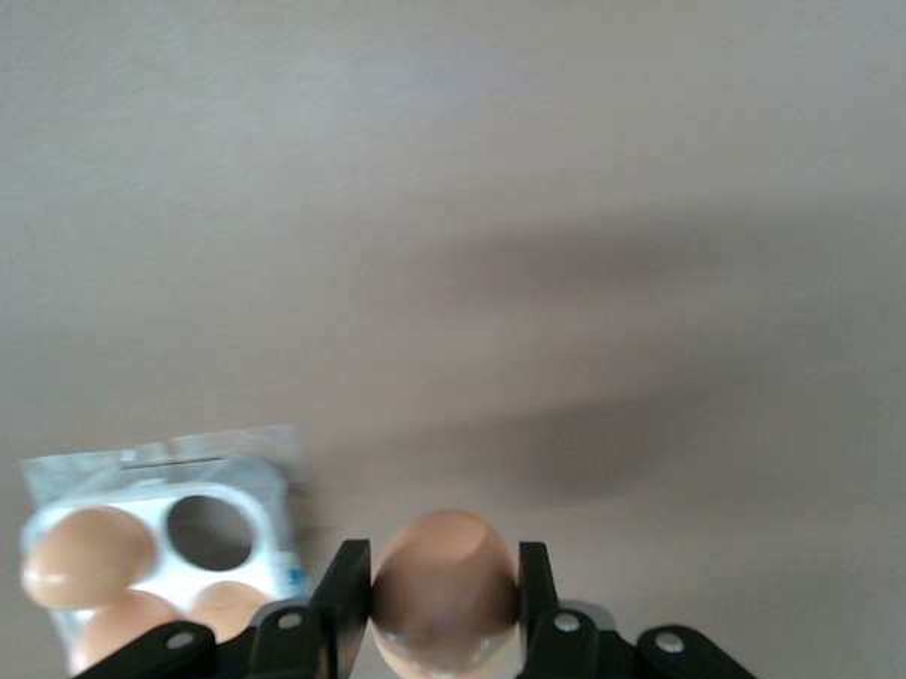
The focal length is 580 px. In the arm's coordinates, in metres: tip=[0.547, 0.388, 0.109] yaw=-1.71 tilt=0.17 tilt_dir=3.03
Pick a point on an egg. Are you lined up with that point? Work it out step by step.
Egg: at (445, 579)
Spot straight below the gripper: (446, 574)
Error right in the picture ≈ 0.001 m
Error up in the picture ≈ 0.009 m
Picture right, in the arm's axes = (cos(yaw), sin(yaw)) = (cos(-1.71), sin(-1.71)) = (-0.139, -0.990)
Picture up, in the arm's axes = (-sin(yaw), cos(yaw)) = (0.990, -0.139)
Move = error right × picture right + error up × picture up = 0.001 × (-0.139, -0.990) + 0.009 × (0.990, -0.139) = (0.009, -0.002) m
Target = tip + move = (0.547, 0.388) + (0.009, -0.002) = (0.556, 0.386) m
Length of the move = √(0.009² + (-0.002)²) = 0.009 m
Lined up (within 0.02 m)? 0.009 < 0.02, so yes
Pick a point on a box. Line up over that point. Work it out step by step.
Box: at (281, 519)
Spot straight below the gripper: (446, 574)
Error right in the picture ≈ -0.081 m
Error up in the picture ≈ -0.040 m (measured parallel to the ground, though from here the point appears above the landing spot)
Picture right, in the arm's axes = (cos(yaw), sin(yaw)) = (cos(-1.71), sin(-1.71)) = (-0.139, -0.990)
Picture up, in the arm's axes = (-sin(yaw), cos(yaw)) = (0.990, -0.139)
Move = error right × picture right + error up × picture up = -0.081 × (-0.139, -0.990) + (-0.040) × (0.990, -0.139) = (-0.028, 0.086) m
Target = tip + move = (0.547, 0.388) + (-0.028, 0.086) = (0.519, 0.474) m
Length of the move = √((-0.028)² + 0.086²) = 0.090 m
Lined up to begin with (within 0.02 m)? 0.090 ≥ 0.02, so no
